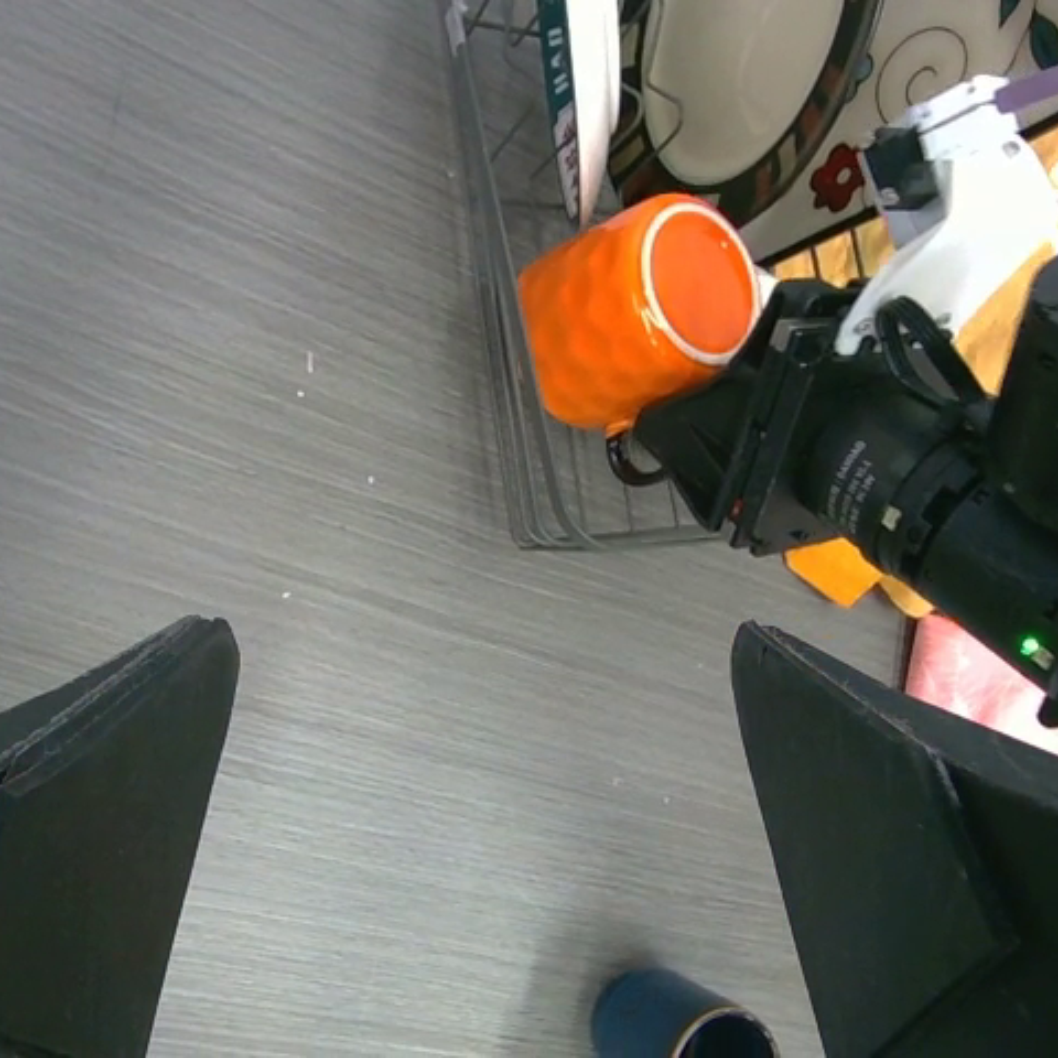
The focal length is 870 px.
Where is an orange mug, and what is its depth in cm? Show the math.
Pixel: (649, 298)
Edges: (562, 422), (700, 199)
Apparent span = √((700 − 562)² + (422 − 199)²) = 262 px
Real span ≈ 11.3 cm
Depth = focal length × real span ÷ apparent span = 870 × 11.3 ÷ 262 = 37.5 cm
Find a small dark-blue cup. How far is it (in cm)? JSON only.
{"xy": [655, 1012], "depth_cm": 40.3}
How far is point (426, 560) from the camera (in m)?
0.449
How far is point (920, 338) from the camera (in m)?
0.271
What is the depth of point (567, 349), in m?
0.380
